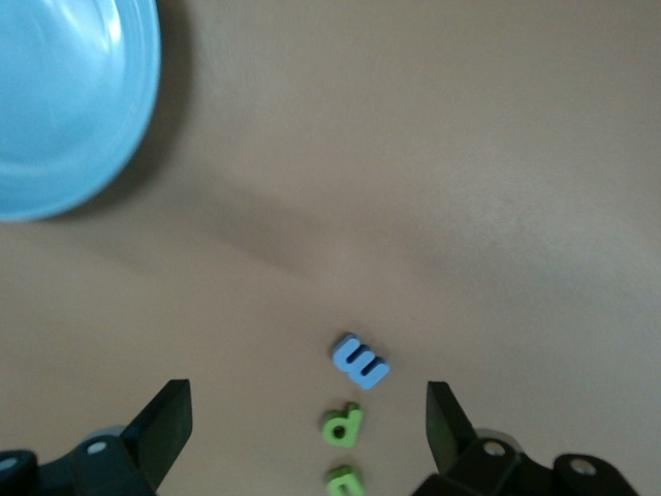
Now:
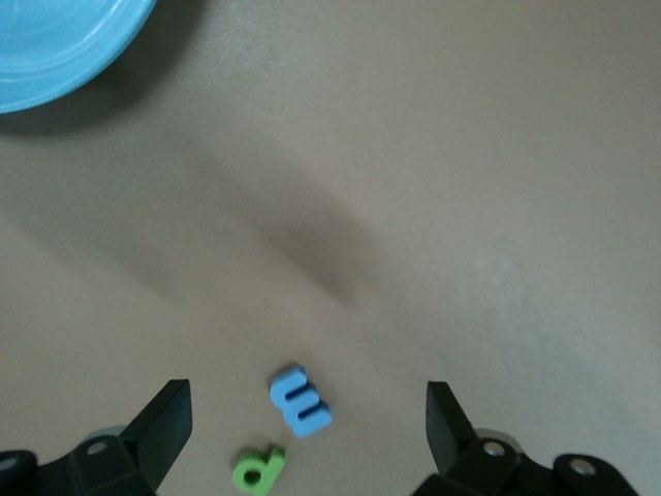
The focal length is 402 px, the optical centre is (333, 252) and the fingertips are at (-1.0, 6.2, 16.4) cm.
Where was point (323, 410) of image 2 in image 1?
[380, 364]
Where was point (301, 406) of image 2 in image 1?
[361, 365]
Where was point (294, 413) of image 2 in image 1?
[357, 372]
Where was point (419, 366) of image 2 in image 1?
[448, 306]
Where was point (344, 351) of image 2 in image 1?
[383, 311]
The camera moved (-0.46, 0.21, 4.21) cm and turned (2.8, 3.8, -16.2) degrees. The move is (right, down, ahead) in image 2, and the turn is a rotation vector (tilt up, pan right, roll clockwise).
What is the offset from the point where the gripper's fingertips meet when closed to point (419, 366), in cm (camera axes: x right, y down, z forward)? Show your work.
Same point in image 1: (448, 306)
Lens distortion: small
Without the rotation = (448, 306) rotated by (-2.8, -3.8, 16.2) degrees = (399, 351)
Disparity in x = 399 − 419 = -20 px
Pixels from centre = 399 − 333 = 66 px
Depth = (focal length × move right − pixels from centre × move ahead) / disparity = (402 × (-0.46) − 66 × 4.21) / (-20) = (-184.92 − 277.86) / (-20) = -462.78 / (-20) = 23.1 cm
Right of the camera = (x − centre x) × depth / focal length = (419 − 333) × 23.1 / 402 = 4.9 cm
Down from the camera = (y − centre y) × depth / focal length = (366 − 252) × 23.1 / 402 = 6.6 cm
Offset = (right, down, depth) − fingertips = (4.9, 6.6, 23.1) − (-1.0, 6.2, 16.4) = (5.9, 0.4, 6.7) cm
Is that point where the fingertips would close? no
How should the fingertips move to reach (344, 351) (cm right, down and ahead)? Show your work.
Same point in image 1: (383, 311)
Lens distortion: small, but there's too little parallax to triangulate reliably
Depth ≈ 22.4 cm
Right of the camera = (x − centre x) × depth / focal length = (344 − 333) × 22.4 / 402 = 0.6 cm
Down from the camera = (y − centre y) × depth / focal length = (351 − 252) × 22.4 / 402 = 5.5 cm
Offset = (right, down, depth) − fingertips = (0.6, 5.5, 22.4) − (-1.0, 6.2, 16.4) = (1.6, -0.7, 6.0) cm
Is that point where the fingertips would close? no
